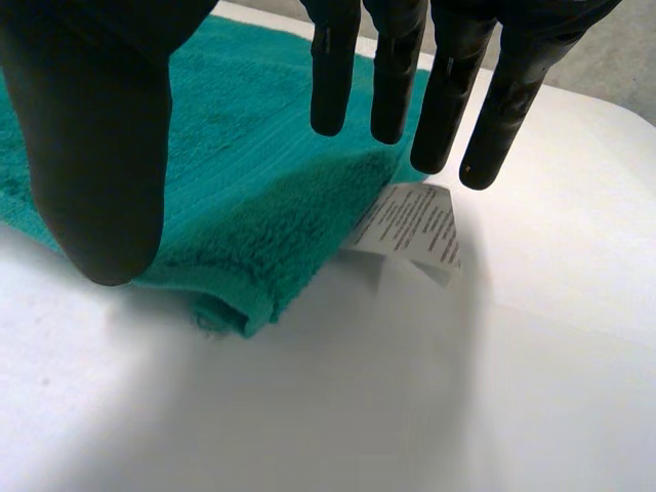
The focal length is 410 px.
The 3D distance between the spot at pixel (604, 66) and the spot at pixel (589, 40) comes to 43 millimeters.
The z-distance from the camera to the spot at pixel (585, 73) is 571 millimeters.
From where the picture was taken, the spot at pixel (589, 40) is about 549 millimeters away.
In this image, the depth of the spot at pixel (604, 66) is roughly 562 millimeters.
